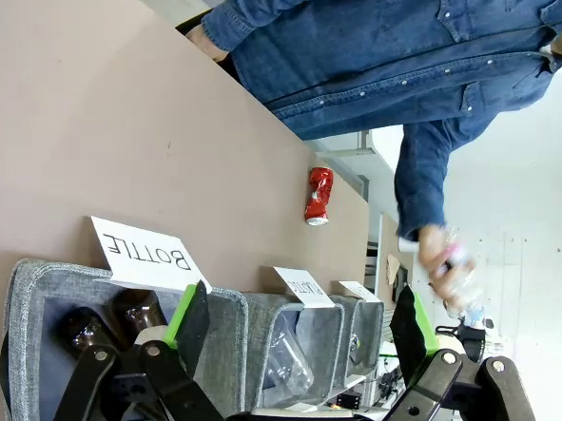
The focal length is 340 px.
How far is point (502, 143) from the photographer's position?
116.89 inches

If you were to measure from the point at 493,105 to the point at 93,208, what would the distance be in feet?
2.29

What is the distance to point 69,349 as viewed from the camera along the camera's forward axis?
0.29 meters

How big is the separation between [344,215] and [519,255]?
122.77 inches

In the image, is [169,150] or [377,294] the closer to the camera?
[169,150]

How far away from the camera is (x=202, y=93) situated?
505mm

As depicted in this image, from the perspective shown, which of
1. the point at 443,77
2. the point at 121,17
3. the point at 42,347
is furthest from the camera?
the point at 443,77

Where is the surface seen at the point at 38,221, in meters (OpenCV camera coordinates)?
(-0.249, 0.012, 0.294)

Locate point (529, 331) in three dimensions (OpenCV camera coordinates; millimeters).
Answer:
(2522, 1221, 2704)

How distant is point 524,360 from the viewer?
2.63 m

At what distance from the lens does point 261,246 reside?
0.63 m

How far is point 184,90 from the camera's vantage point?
1.549 ft

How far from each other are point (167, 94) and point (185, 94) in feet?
0.12

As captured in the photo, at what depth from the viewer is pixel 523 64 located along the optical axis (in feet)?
1.52

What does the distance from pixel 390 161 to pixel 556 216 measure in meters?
2.80

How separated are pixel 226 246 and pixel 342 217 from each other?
50.0 cm

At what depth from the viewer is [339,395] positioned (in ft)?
6.42

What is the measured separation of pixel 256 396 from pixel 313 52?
0.59 meters

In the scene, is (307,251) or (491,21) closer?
(491,21)

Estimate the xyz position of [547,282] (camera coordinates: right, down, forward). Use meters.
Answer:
(2.745, 0.740, 2.745)

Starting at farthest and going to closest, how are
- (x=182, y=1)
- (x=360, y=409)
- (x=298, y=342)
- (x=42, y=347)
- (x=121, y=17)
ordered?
(x=360, y=409), (x=182, y=1), (x=298, y=342), (x=121, y=17), (x=42, y=347)

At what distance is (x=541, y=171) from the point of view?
305.3 centimetres

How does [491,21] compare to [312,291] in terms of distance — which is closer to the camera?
[491,21]
